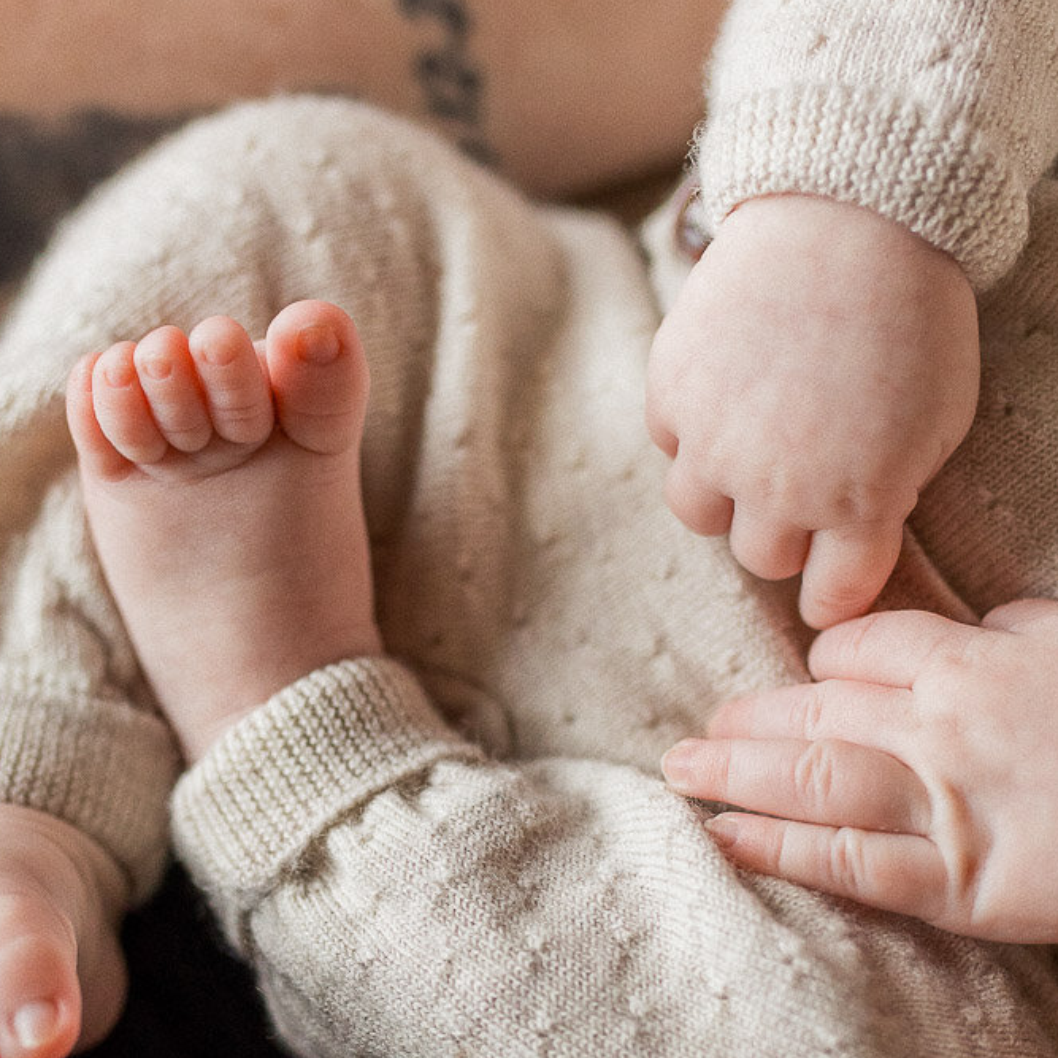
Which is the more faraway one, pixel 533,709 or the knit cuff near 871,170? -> pixel 533,709
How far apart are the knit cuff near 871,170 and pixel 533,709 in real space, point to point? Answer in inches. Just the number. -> 4.1
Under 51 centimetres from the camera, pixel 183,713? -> yes
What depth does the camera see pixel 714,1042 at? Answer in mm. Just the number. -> 304
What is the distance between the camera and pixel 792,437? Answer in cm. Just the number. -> 30.9
